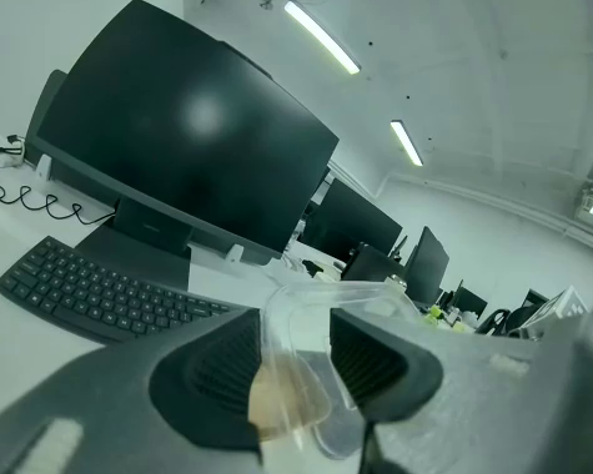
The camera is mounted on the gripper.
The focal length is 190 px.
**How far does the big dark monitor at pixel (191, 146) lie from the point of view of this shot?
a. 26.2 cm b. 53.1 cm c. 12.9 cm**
a

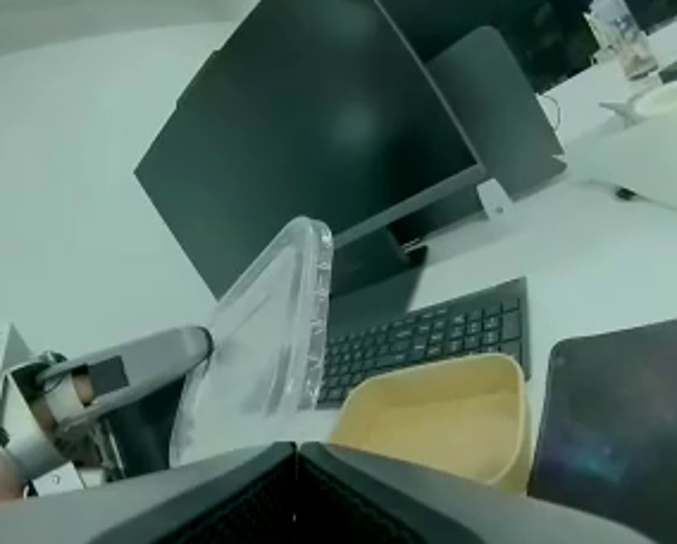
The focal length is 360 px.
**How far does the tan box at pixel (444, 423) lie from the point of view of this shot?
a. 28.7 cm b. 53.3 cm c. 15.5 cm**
a

